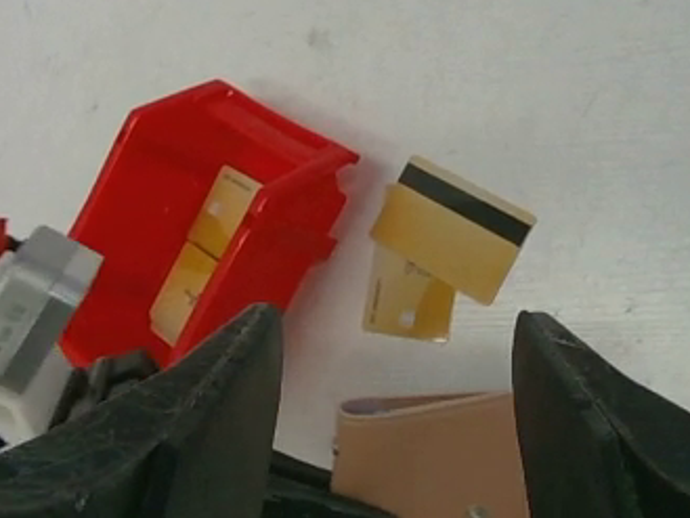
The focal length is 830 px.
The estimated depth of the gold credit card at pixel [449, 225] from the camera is 45.3 centimetres.
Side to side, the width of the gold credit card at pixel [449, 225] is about 5.4 centimetres.
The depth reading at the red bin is 49.7 centimetres.
